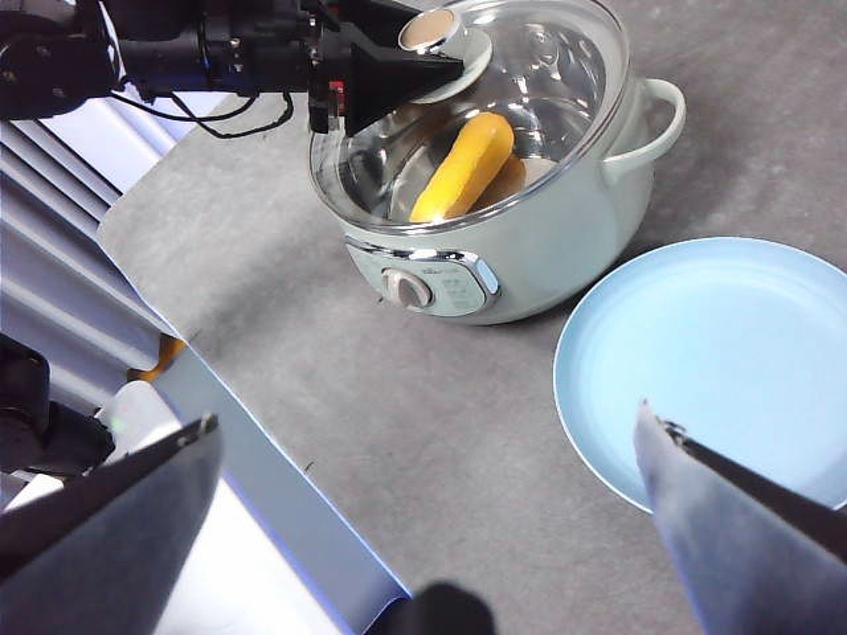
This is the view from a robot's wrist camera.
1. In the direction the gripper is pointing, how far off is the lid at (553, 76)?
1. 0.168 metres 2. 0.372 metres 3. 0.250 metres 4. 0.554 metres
2.
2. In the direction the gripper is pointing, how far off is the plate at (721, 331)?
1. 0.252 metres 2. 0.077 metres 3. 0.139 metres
1.
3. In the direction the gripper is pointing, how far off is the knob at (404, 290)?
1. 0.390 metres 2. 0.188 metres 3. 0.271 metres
3.
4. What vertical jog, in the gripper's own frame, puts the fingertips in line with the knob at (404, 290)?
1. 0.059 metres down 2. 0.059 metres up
1.
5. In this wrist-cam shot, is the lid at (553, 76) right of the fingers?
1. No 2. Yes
2.
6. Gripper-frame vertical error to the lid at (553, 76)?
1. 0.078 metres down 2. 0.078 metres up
2.
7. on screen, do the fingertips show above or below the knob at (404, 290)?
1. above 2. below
2.
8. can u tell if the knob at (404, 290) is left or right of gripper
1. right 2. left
2.
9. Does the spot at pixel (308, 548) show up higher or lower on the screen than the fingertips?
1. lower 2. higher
1.
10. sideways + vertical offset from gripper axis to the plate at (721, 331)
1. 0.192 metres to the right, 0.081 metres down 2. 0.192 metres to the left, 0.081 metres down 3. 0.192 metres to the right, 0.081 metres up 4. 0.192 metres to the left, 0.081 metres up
1.
